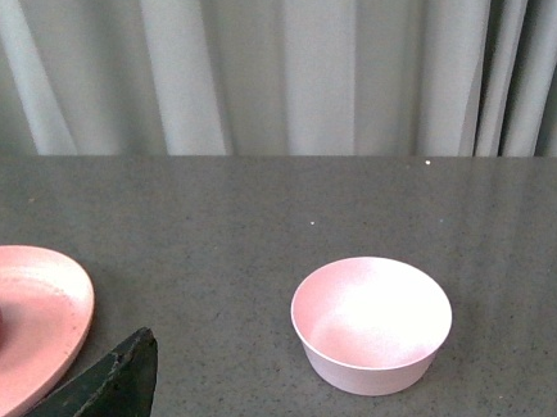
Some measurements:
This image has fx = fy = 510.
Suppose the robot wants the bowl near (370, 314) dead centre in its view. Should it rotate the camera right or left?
Right
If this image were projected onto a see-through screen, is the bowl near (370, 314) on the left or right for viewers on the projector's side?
Right
